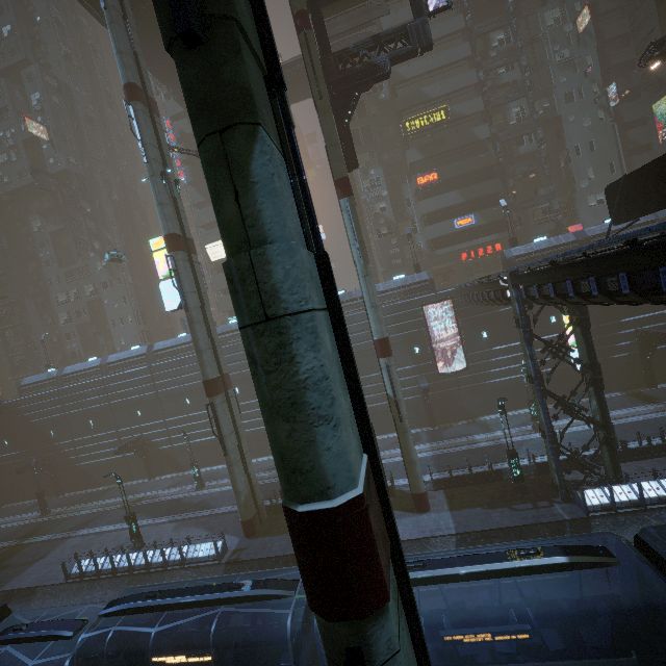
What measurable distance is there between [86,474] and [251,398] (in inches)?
872

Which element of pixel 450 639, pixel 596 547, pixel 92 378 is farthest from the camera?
pixel 92 378

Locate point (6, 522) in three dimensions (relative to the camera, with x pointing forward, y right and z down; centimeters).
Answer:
(3378, -3310, 1927)

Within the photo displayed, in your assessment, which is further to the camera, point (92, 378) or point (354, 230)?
point (92, 378)

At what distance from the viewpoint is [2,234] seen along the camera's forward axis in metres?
52.1

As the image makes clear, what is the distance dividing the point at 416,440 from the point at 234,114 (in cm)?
2918

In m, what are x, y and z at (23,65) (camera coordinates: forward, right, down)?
(49.81, -46.31, -40.08)

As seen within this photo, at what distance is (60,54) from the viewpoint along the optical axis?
162 feet

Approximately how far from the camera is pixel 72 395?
37031 millimetres

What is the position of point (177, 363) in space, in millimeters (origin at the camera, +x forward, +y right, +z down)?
(34594, -16162, 3189)

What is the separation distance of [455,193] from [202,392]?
35.5 metres

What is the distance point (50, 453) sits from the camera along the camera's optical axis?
38.2 m

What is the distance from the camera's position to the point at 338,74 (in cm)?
1866

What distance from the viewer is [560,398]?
57.2 ft

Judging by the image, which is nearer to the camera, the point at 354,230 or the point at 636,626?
the point at 636,626

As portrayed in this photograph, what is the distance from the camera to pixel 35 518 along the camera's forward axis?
33031 mm

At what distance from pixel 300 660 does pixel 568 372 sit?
29.3m

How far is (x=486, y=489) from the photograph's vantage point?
770 inches

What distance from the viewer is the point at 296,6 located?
58.1 ft

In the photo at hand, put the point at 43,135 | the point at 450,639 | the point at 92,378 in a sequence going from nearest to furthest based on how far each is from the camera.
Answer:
the point at 450,639, the point at 92,378, the point at 43,135

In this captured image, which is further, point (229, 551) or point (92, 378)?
point (92, 378)

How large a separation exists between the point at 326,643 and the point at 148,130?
24911mm

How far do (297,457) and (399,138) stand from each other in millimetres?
46447
